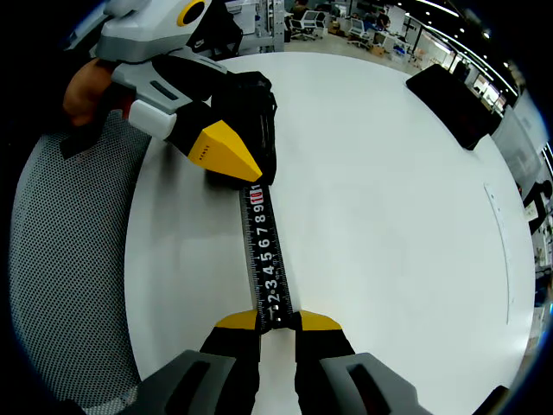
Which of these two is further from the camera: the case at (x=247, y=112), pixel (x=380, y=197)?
pixel (x=380, y=197)

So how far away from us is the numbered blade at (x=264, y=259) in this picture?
11.9 centimeters

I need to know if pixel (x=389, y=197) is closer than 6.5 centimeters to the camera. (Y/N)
N

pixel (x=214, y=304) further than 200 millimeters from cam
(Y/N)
N

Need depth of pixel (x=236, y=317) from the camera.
8.7 centimeters

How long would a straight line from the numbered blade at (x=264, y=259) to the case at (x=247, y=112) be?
10.4 centimeters

